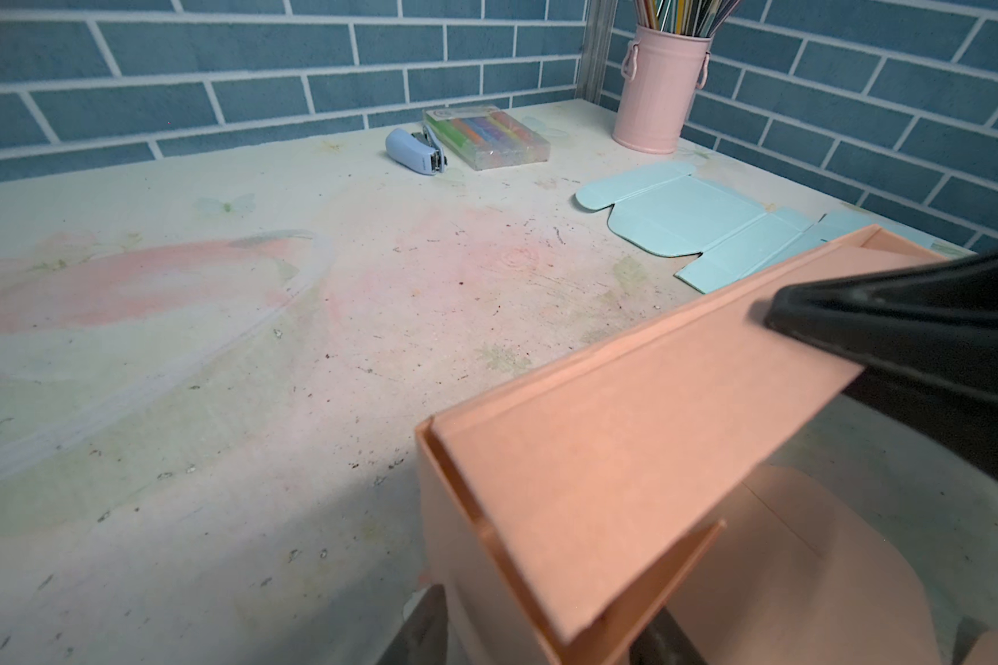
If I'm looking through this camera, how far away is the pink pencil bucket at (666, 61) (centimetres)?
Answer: roughly 46.3 centimetres
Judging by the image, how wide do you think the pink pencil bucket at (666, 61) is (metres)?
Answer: roughly 0.088 metres
